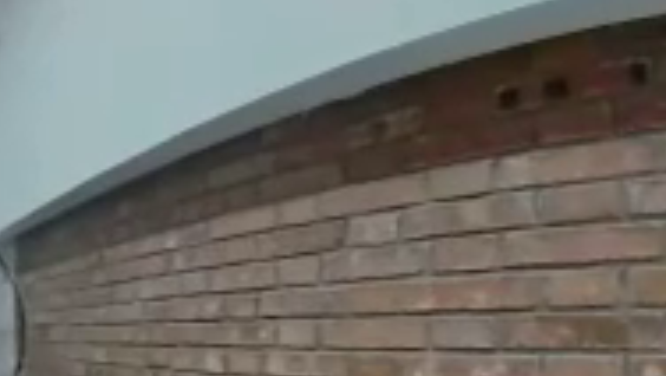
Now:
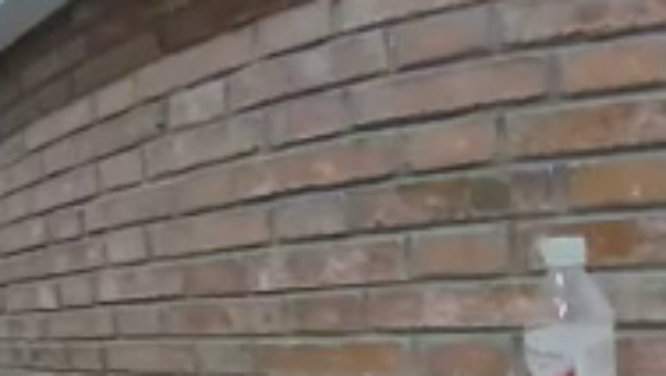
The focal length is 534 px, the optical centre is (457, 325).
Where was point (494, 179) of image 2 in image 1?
[615, 319]
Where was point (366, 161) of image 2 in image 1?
[512, 294]
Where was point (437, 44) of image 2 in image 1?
[576, 208]
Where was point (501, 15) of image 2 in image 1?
[628, 189]
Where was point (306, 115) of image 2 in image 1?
[465, 251]
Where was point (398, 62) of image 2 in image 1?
[544, 218]
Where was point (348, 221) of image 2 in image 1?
[494, 340]
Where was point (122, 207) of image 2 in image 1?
[296, 301]
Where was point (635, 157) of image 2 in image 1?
out of view
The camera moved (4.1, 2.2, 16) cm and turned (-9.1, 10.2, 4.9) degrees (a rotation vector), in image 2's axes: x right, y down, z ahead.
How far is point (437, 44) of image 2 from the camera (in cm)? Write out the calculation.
Same point in image 1: (576, 208)
Lens distortion: too large to triangulate
Estimated depth ≈ 54.4 cm
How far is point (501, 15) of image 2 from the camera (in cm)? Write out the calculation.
Same point in image 1: (628, 189)
Lens distortion: too large to triangulate
Estimated depth ≈ 51.5 cm
